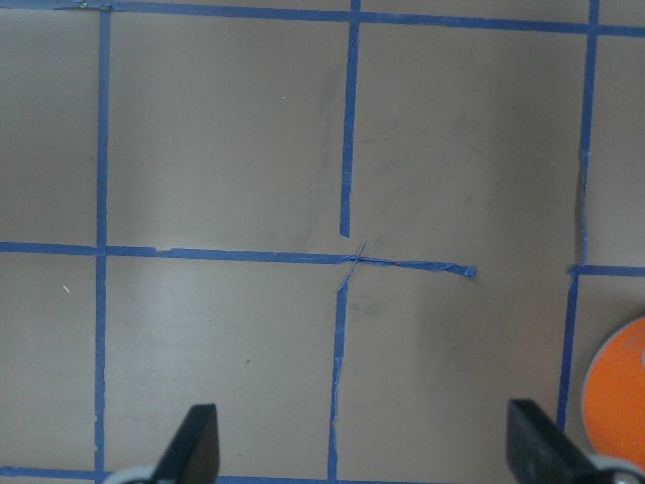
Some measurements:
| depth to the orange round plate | 46 centimeters. |
